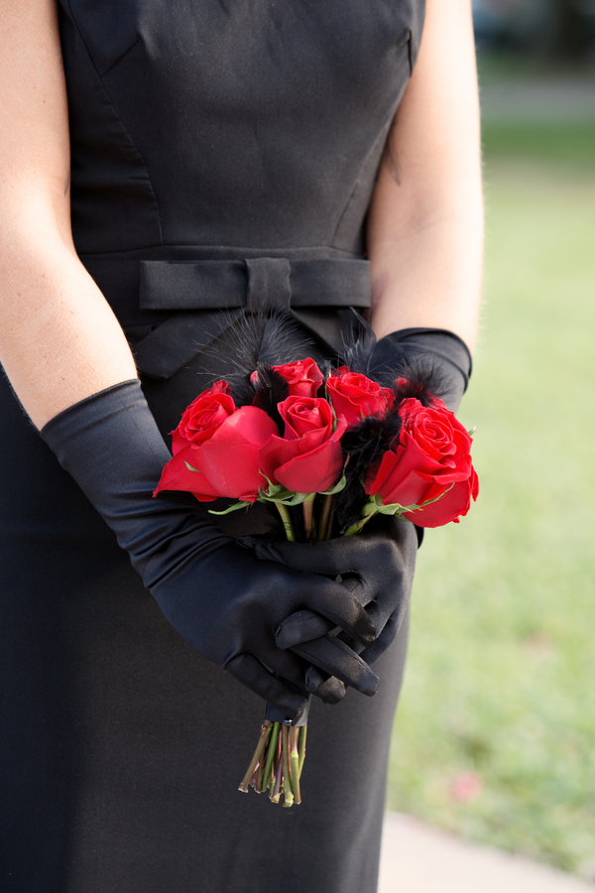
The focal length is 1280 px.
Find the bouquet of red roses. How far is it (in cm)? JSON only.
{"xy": [322, 474], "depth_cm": 88.2}
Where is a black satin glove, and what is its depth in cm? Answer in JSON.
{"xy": [207, 562], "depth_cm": 93.9}
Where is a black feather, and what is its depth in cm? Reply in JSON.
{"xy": [364, 459], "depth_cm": 90.7}
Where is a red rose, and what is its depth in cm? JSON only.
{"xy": [427, 466], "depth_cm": 87.7}
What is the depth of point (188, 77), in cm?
99.5
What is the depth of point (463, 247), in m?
1.129
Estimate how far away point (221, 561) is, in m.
0.938
